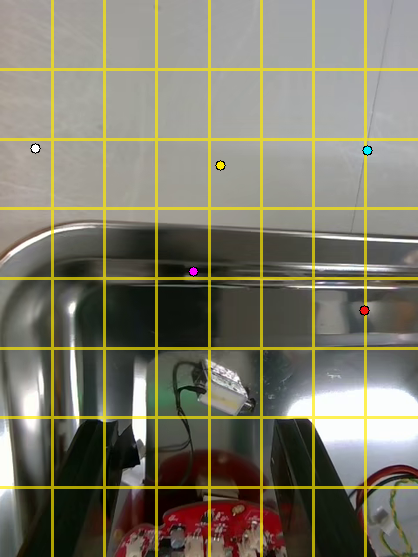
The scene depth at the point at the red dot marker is 162 mm.
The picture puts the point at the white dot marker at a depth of 124 mm.
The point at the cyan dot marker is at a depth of 144 mm.
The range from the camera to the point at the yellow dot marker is 136 mm.
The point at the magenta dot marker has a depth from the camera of 141 mm.
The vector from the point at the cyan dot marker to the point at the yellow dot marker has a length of 64 mm.
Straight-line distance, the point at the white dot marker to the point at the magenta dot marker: 75 mm.
